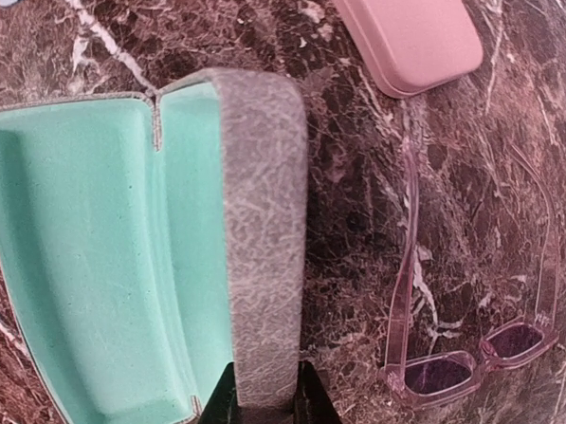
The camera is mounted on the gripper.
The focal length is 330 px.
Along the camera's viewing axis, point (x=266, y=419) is 68 millimeters out.
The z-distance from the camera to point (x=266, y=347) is 63 millimeters.
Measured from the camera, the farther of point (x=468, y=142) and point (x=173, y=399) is point (x=468, y=142).
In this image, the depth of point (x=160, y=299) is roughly 145 millimeters.
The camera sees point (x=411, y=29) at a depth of 139 millimeters.
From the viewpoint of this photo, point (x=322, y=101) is 164 millimeters away.
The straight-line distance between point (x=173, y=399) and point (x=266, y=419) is 108 millimeters.
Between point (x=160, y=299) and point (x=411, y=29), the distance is 183 millimeters.
